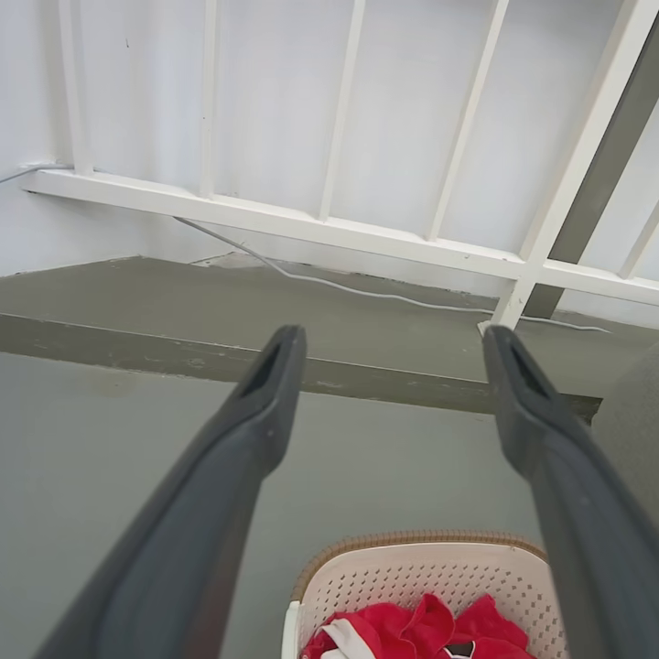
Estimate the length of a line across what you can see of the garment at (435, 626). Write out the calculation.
Real size ≈ 20.8 cm
Opposite edges: (322, 626), (516, 626)
Apparent size = 516 - 322 = 194 px
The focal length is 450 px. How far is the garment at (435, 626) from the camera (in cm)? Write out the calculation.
Distance from the camera = focal length × real size / apparent size = 450 × 20.8 / 194 = 48.2 cm
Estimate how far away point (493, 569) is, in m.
0.481
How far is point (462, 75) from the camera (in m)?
0.862
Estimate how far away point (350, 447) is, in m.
0.694
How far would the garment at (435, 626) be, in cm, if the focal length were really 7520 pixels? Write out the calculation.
Distance from the camera = focal length × real size / apparent size = 7520 × 20.8 / 194 = 806.3 cm
